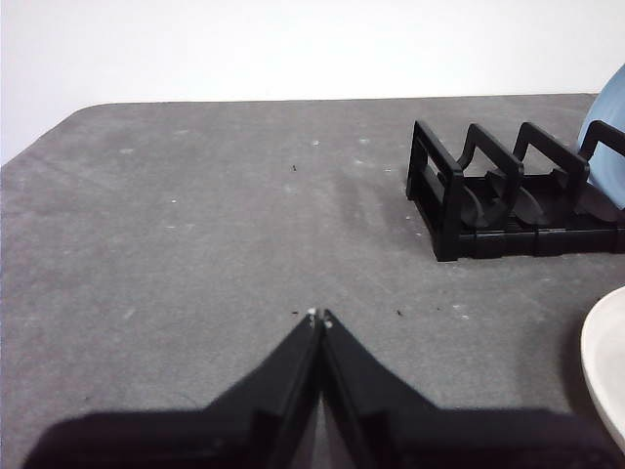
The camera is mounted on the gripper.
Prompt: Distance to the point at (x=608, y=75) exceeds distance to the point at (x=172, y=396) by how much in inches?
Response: 20.5

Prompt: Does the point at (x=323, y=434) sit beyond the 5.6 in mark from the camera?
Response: yes

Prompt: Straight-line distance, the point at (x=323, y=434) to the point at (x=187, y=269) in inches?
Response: 7.0

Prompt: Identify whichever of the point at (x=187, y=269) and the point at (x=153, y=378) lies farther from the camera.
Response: point at (x=187, y=269)

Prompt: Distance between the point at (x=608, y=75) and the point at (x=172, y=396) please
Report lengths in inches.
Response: 34.1

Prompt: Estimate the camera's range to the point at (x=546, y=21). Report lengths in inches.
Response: 28.3

